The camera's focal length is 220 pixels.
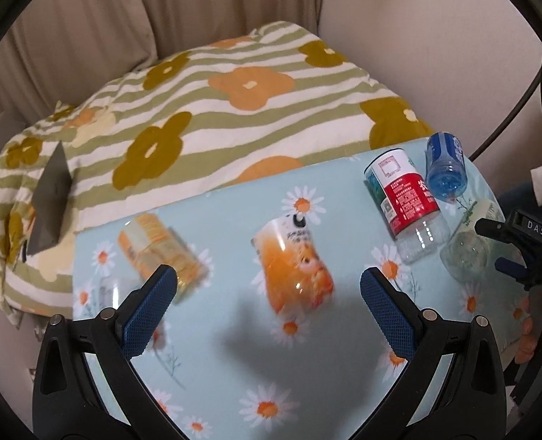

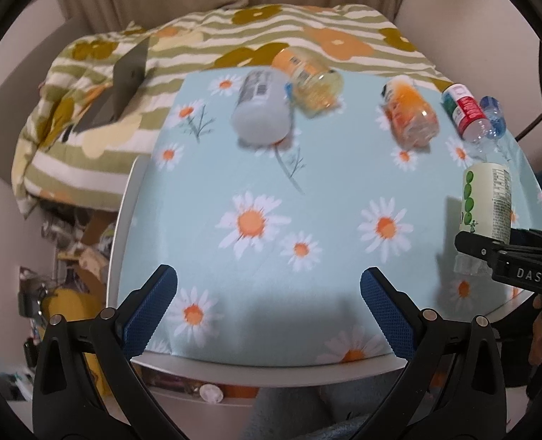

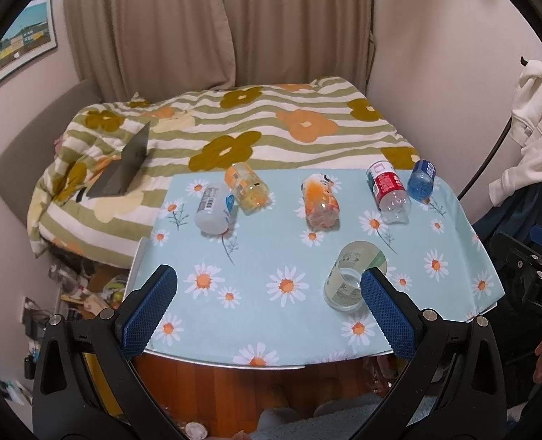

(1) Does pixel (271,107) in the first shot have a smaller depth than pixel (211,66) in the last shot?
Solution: Yes.
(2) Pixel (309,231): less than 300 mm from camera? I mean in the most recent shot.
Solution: No.
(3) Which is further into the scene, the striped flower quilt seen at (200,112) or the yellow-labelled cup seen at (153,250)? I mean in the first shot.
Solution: The striped flower quilt.
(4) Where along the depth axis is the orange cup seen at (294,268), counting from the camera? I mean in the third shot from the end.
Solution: 175 mm.
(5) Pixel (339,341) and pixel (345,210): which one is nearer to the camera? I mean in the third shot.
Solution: Pixel (339,341).
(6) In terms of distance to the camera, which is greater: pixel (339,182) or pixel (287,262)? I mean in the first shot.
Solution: Pixel (339,182).
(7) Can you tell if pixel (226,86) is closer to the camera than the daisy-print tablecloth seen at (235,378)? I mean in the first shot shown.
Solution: No.
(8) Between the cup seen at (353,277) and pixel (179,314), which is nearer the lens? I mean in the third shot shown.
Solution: The cup seen at (353,277).
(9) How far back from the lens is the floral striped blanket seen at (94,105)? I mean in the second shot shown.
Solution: 544 mm.
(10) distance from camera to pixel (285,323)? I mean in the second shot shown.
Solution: 171 mm.
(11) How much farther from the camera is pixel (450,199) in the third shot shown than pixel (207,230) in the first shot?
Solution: 142 mm.
